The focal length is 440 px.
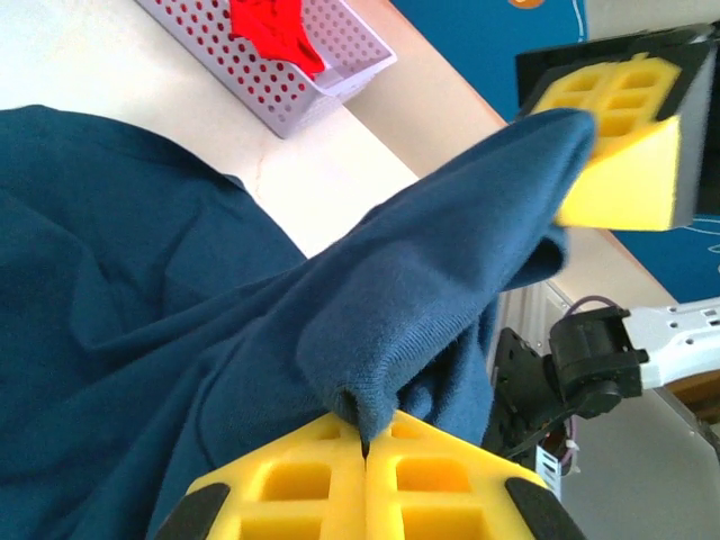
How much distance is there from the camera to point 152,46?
1.491ft

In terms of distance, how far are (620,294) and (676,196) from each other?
681mm

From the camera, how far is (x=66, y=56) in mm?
381

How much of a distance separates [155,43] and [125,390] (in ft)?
1.30

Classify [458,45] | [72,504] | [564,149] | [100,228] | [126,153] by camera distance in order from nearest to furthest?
[564,149] → [72,504] → [100,228] → [126,153] → [458,45]

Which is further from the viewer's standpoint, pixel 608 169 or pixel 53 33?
pixel 53 33

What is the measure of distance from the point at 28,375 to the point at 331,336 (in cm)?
21.9

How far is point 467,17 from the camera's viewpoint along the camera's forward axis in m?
0.59

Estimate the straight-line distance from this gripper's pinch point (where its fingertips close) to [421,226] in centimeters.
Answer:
4.8

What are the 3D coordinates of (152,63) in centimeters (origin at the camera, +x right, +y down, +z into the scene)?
(-21.0, -20.7, 44.1)

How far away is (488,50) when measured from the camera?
1.968 ft

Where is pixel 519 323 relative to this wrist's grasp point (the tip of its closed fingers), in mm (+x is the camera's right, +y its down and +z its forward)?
(218, 40, 518)

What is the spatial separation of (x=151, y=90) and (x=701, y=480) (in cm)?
93.8

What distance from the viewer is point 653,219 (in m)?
0.13

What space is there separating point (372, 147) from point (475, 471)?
59.1 cm

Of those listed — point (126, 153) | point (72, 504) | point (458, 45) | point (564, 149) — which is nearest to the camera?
point (564, 149)

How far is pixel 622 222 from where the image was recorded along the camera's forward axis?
0.434 feet

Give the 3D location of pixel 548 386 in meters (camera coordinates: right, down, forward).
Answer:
(0.192, 0.120, 0.450)

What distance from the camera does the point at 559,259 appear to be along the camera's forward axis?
12.8 centimetres

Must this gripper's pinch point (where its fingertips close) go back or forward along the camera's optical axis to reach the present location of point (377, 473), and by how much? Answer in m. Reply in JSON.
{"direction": "back", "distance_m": 0.028}

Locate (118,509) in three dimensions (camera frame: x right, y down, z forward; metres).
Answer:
(-0.095, 0.094, 0.173)

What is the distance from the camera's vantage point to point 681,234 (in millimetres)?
642

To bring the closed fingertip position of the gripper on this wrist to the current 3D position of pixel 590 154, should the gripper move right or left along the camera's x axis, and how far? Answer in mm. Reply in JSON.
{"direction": "right", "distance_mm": 65}

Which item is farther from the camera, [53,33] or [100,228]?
[53,33]

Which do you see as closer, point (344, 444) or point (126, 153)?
point (344, 444)

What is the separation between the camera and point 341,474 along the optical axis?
6.6 centimetres

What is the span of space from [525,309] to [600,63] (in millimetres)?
528
